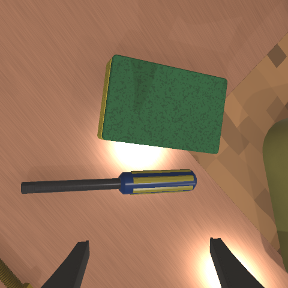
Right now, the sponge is 12.6 cm from the gripper tips.
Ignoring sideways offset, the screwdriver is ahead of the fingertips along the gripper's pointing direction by 10.3 cm.
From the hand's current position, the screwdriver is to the left.
